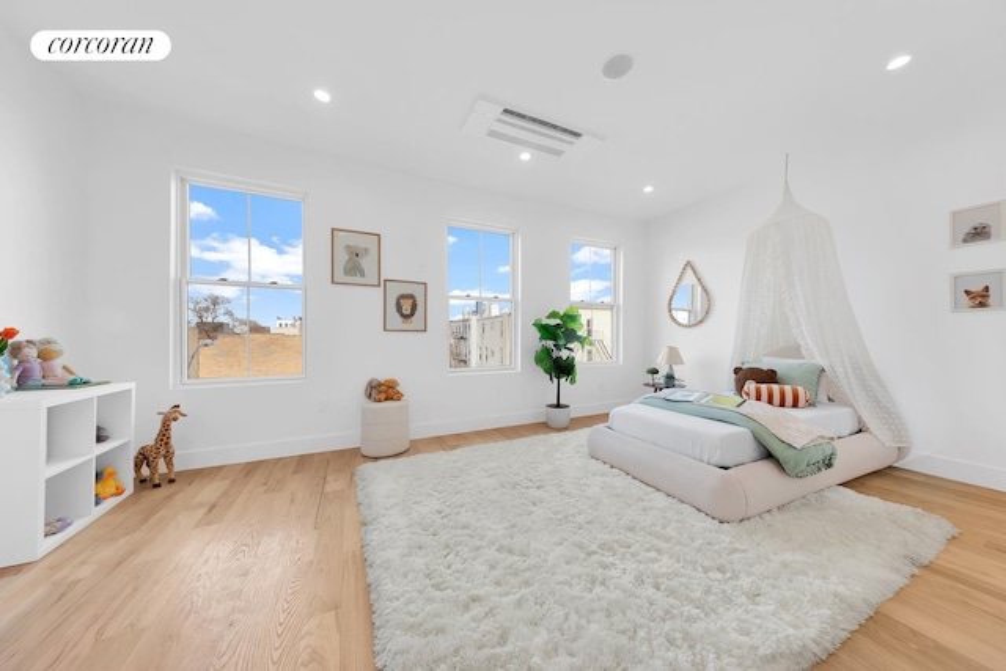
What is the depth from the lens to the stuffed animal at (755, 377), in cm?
304.2
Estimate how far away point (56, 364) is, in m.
2.014
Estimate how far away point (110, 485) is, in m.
2.137
